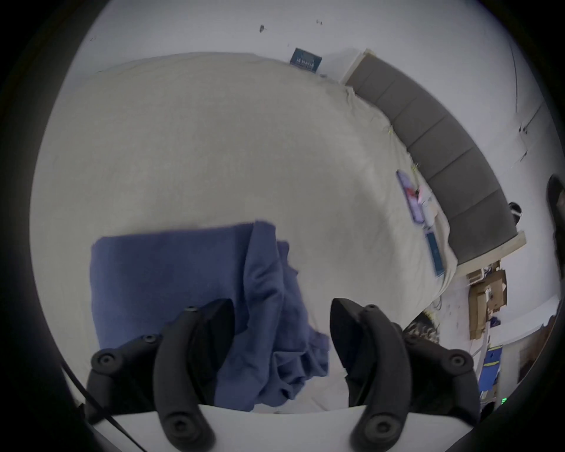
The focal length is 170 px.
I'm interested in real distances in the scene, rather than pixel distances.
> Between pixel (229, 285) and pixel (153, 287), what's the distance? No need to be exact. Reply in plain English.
As the crow flies, pixel (229, 285) to pixel (153, 287) is 8 cm.
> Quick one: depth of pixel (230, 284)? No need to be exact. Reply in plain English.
Pixel (230, 284) sits 16 cm from the camera.
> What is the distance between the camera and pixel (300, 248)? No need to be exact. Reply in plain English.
Pixel (300, 248) appears at a camera distance of 21 cm.
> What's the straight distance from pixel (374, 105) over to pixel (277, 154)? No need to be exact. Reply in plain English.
The estimated distance from pixel (277, 154) to pixel (374, 105) is 75 cm.
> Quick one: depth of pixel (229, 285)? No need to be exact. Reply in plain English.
The distance from the camera to pixel (229, 285) is 16 cm.
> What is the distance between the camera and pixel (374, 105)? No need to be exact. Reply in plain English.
As far as I can tell, pixel (374, 105) is 60 cm from the camera.
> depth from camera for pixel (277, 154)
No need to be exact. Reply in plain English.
From the lens, pixel (277, 154) is about 25 cm away.
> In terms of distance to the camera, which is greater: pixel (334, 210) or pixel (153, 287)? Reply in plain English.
Between pixel (334, 210) and pixel (153, 287), the object deeper in the scene is pixel (334, 210).
